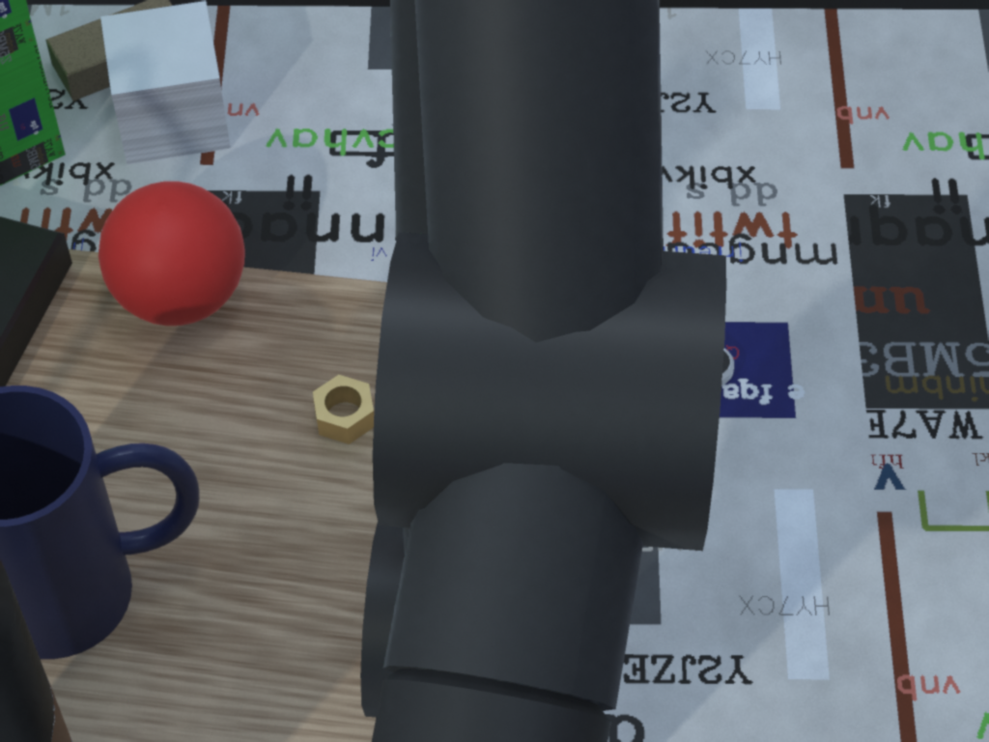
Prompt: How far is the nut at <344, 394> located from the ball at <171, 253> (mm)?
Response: 101 mm

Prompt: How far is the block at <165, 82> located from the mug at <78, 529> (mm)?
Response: 269 mm

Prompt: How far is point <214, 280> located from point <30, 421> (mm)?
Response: 131 mm

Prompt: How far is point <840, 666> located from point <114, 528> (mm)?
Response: 310 mm

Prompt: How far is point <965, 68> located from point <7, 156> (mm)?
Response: 483 mm

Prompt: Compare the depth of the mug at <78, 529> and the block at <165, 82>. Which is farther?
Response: the block

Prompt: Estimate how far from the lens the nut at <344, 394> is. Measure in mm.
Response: 984 mm

